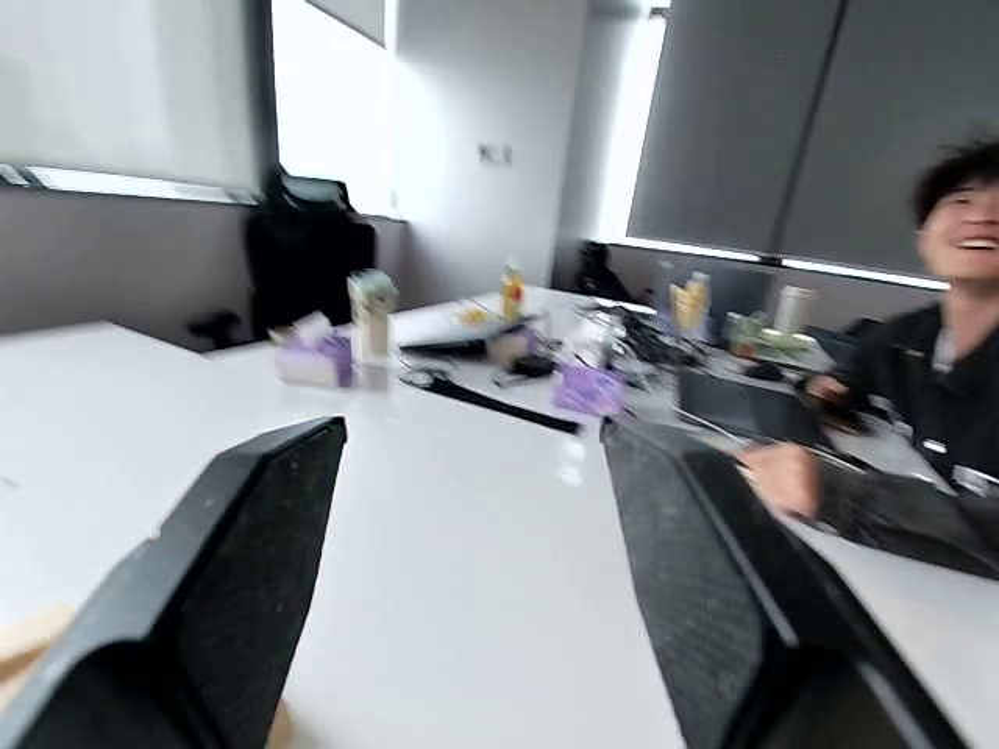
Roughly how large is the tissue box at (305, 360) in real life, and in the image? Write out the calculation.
Real span ≈ 11.2 cm
Edge pixels: (277, 360), (351, 360)
Span in the image = 351 − 277 = 74 px
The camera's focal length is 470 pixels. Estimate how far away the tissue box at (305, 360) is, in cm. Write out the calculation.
Depth = focal length × real span / span in the image = 470 × 11.2 / 74 = 71.1 cm
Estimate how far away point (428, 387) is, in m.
0.795
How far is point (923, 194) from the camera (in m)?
0.805
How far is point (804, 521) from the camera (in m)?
0.545
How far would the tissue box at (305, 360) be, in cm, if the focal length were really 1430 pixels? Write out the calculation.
Depth = focal length × real span / span in the image = 1430 × 11.2 / 74 = 216.4 cm
